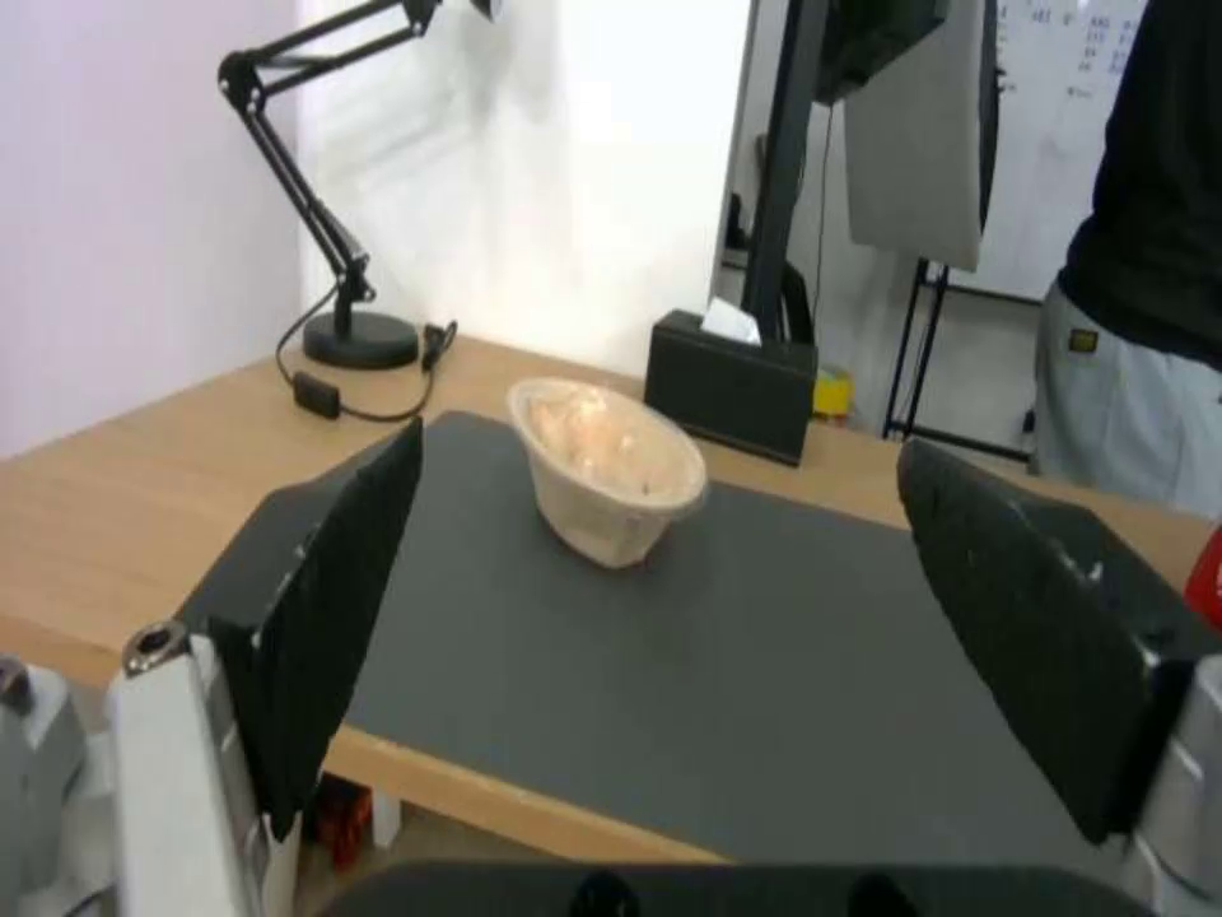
1. Whats the length of the black tissue box at (732, 392)
I need it in centimetres. Leave out the unit.
19.4
